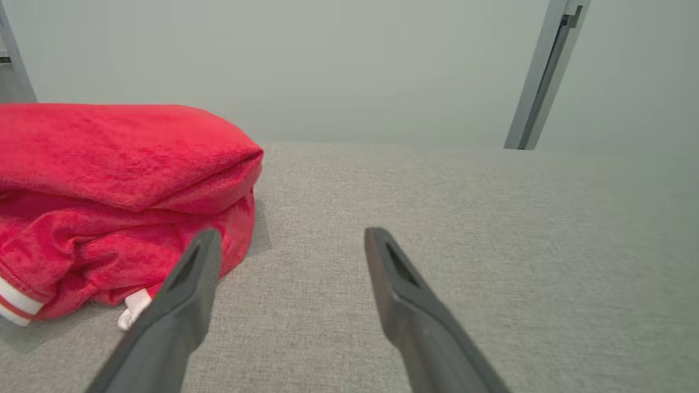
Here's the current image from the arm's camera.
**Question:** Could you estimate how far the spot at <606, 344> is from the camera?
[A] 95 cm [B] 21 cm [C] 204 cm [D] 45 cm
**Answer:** B

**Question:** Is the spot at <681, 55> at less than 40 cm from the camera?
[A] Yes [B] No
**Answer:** B

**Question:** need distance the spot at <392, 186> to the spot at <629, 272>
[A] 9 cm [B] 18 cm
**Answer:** B

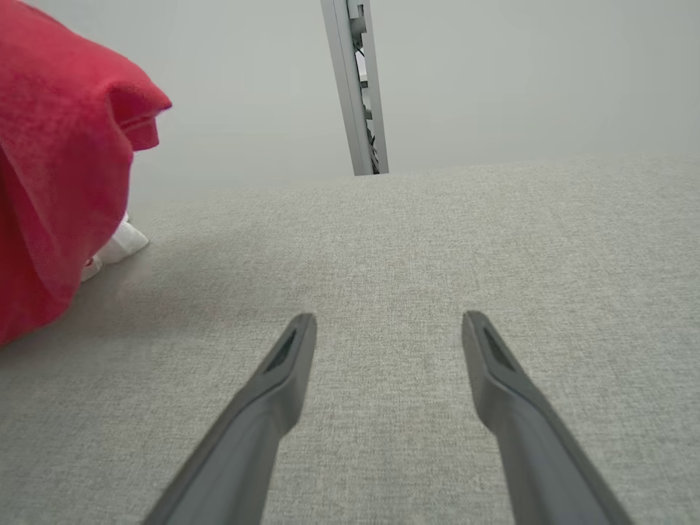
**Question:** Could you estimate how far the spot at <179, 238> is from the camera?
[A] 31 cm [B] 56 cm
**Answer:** A

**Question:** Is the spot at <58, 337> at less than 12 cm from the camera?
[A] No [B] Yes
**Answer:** A

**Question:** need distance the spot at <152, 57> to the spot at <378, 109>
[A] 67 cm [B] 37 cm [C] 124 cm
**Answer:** B

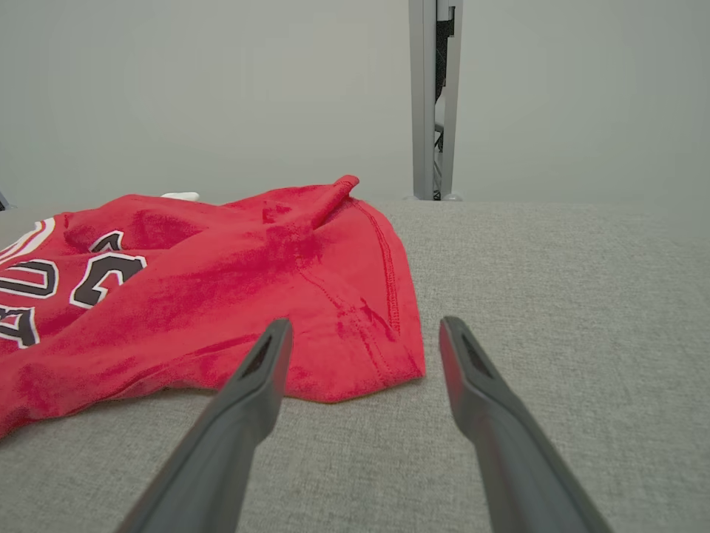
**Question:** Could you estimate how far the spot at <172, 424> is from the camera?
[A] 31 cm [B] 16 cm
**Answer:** B

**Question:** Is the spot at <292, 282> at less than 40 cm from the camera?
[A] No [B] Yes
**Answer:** B

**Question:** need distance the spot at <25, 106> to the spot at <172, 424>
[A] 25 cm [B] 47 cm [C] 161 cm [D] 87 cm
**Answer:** D

